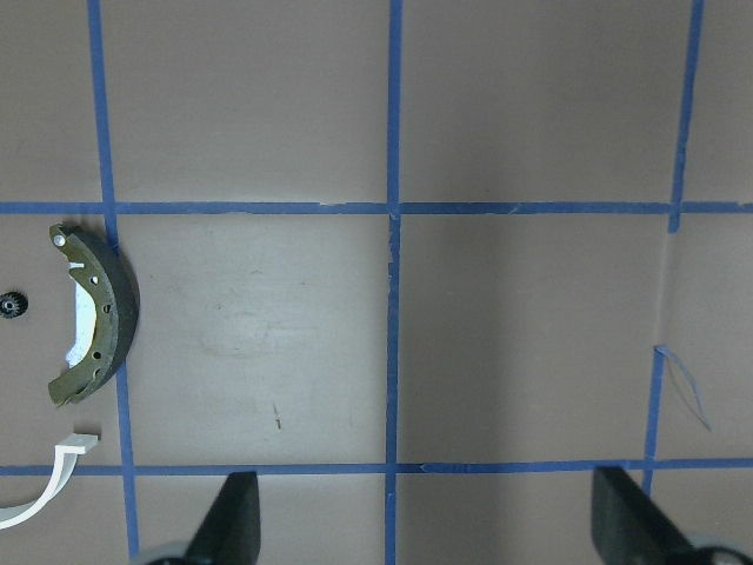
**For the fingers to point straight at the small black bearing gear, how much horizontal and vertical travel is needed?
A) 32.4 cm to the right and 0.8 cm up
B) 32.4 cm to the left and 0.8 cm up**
B

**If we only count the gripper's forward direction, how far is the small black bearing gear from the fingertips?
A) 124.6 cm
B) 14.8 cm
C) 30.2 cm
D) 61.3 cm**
C

